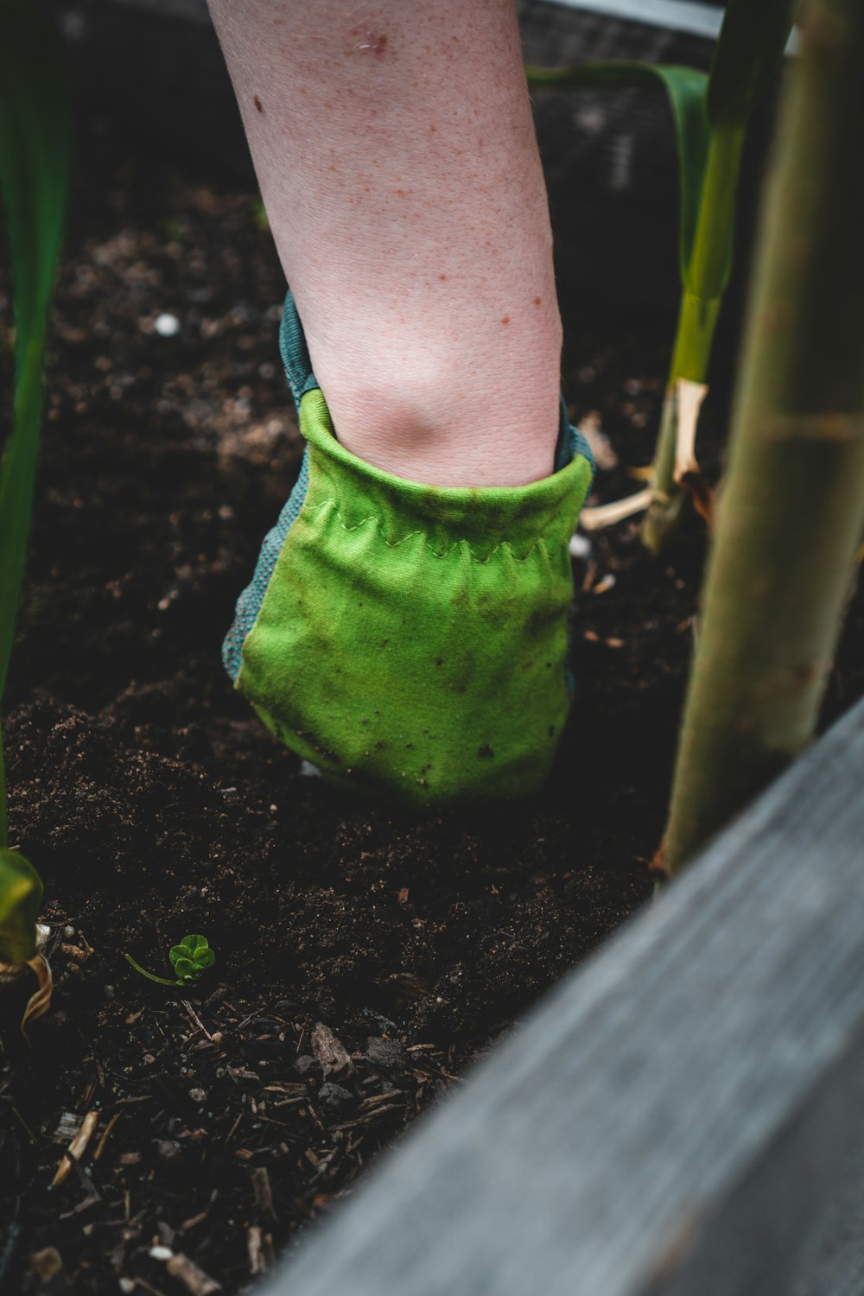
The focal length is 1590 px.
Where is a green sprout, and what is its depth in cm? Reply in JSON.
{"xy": [183, 962], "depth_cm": 39.9}
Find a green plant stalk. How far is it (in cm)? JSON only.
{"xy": [697, 323], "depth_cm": 48.4}
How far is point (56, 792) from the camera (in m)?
0.433
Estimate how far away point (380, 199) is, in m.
0.384
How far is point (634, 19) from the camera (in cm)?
63.7
